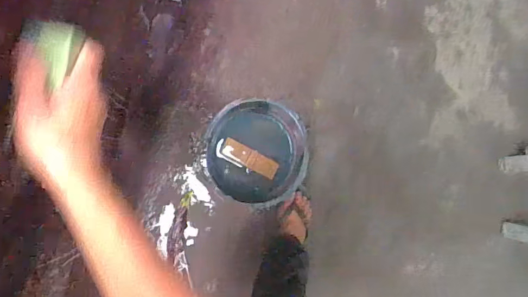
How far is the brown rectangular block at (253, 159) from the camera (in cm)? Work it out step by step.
Edge pixels: (222, 145), (276, 172)
Actual size ≈ 16.6 cm
Size in the image = √((276 - 222)² + (172 - 145)²) = 60 px
Focal length ≈ 410 px
Depth = focal length × actual size / size in the image = 410 × 16.6 / 60 = 113.4 cm
